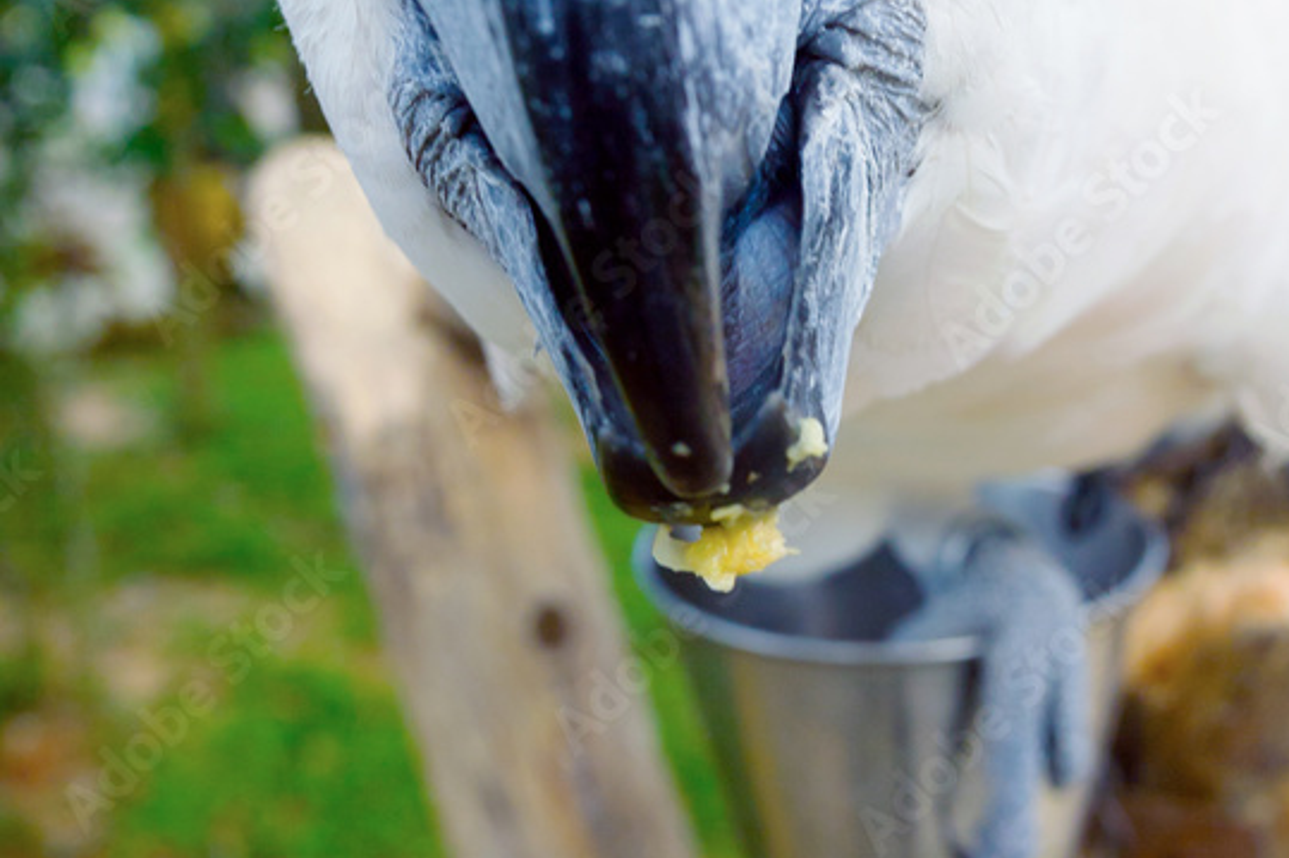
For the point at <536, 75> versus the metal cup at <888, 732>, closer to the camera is the point at <536, 75>.
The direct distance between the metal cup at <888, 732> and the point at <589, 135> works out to 20 cm.
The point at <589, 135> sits 21 cm from the camera.
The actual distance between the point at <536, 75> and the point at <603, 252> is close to 2 cm.
